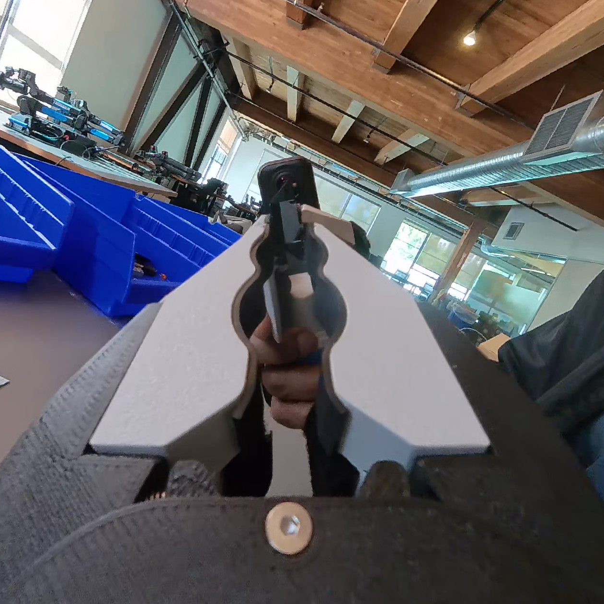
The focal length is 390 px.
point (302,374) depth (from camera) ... 23.4 centimetres
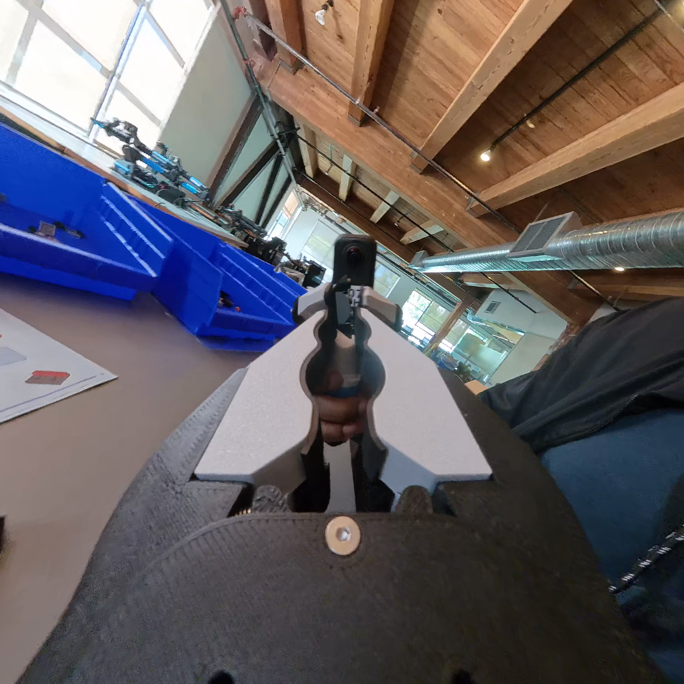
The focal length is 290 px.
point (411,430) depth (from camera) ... 7.4 centimetres
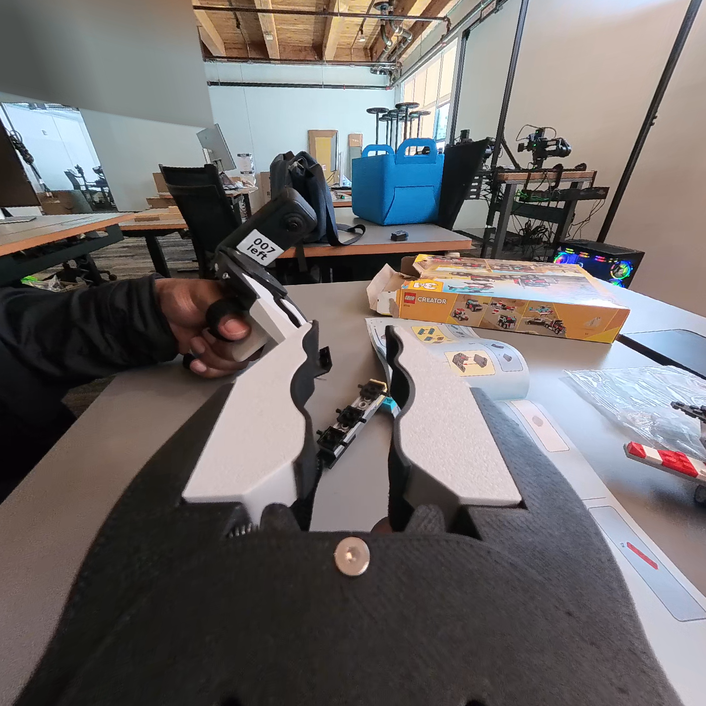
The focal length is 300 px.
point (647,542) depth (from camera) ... 16.8 centimetres
